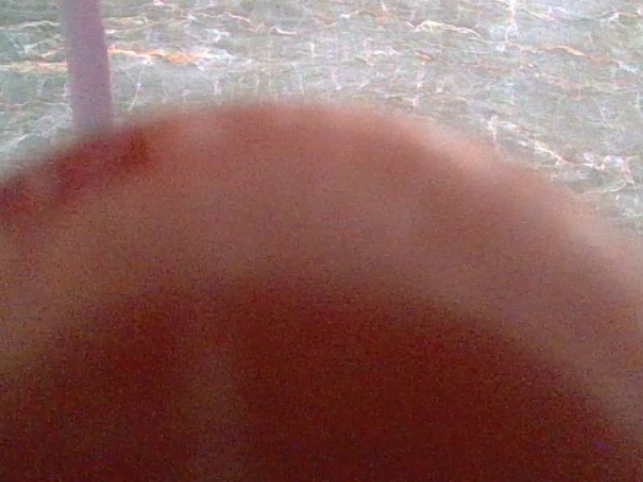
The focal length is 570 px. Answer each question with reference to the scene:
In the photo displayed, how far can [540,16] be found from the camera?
366mm

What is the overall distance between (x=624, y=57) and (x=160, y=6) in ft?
0.97

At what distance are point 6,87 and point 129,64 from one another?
71 millimetres

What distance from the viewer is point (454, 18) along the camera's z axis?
363 mm

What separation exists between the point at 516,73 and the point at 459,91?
0.133 ft

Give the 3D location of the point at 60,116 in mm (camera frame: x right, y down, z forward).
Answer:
(-147, -70, 315)

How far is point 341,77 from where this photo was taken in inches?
13.20

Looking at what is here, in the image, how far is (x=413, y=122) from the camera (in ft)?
1.05

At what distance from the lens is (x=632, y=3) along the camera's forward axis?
0.38 metres

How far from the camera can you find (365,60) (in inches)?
13.48

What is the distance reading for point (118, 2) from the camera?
36.2 cm

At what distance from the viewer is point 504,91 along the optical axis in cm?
33.3

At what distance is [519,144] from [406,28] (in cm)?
10.8

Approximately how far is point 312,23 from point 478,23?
0.11 m

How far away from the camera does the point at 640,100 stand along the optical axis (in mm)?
333

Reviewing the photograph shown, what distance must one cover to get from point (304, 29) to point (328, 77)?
0.04m

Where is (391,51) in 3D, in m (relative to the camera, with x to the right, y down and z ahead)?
(0.043, -0.117, 0.347)

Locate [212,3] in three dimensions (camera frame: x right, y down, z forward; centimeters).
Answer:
(-7.1, -15.5, 36.4)
